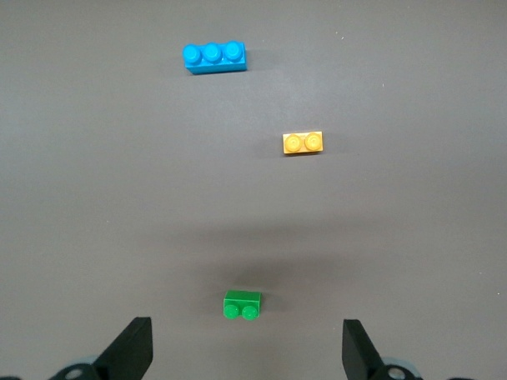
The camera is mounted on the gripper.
The alignment correction needed for the blue three-stud brick @ (215, 57) in the gripper's own frame is 72 millimeters left and 256 millimeters up.
Only counting the approach direction, the blue three-stud brick @ (215, 57) is forward of the fingertip plane by 349 millimeters.
Horizontally, the yellow block is offset from the gripper to the right.
The green two-stud brick @ (242, 306) lies to the gripper's left.
Along the camera's viewing axis, the green two-stud brick @ (242, 306) is 570 millimeters out.
